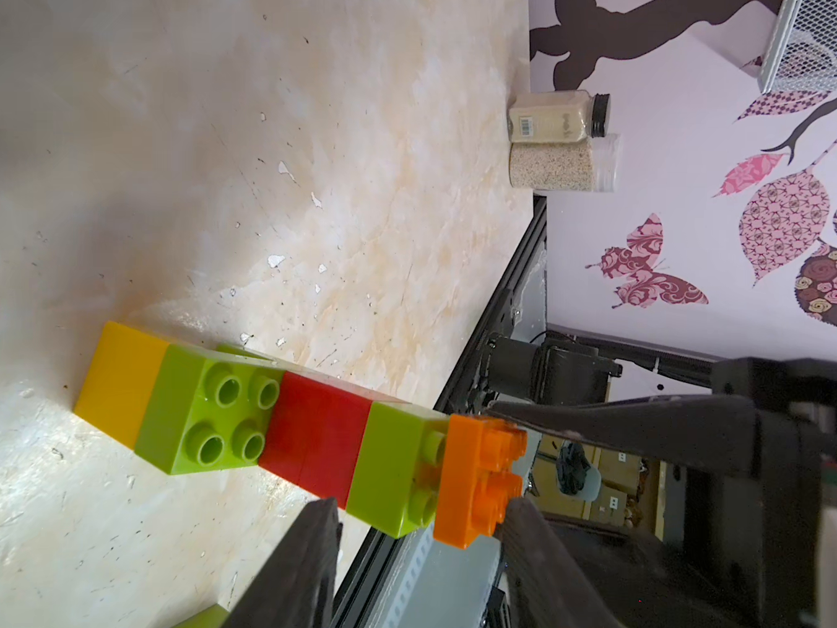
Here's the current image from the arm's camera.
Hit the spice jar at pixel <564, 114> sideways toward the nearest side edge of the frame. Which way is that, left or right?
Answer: Right.
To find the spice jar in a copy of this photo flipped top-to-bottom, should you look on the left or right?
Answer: Right.
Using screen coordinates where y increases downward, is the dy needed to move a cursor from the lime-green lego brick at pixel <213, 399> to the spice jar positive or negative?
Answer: Negative.
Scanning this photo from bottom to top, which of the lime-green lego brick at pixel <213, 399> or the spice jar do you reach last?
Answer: The spice jar.
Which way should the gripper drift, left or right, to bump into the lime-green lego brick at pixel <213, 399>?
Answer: Left.
